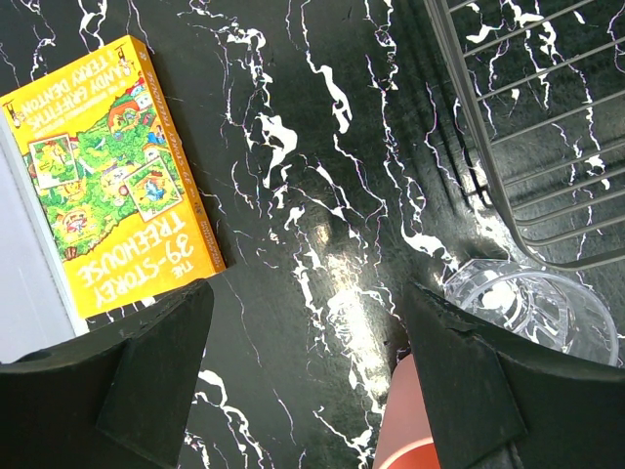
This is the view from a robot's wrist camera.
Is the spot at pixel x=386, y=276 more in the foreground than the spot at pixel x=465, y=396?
nope

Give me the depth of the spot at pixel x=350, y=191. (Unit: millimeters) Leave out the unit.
295

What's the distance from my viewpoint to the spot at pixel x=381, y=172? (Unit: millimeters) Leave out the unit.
289

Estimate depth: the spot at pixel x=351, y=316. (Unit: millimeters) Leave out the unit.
309

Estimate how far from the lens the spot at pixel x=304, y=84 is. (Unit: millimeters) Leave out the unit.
291

